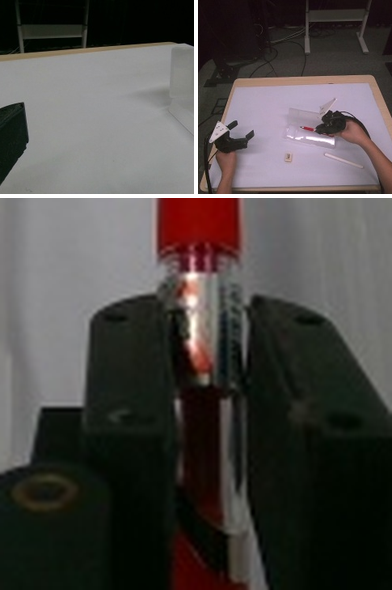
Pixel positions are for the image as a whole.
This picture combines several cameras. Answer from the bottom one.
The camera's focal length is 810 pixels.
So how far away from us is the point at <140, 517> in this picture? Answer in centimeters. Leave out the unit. 7
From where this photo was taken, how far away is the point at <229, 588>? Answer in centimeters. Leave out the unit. 10
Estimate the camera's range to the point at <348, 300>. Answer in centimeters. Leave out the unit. 17
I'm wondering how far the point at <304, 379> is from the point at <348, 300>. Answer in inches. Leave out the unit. 4
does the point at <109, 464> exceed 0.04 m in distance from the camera yes
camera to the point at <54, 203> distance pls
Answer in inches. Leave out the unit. 7
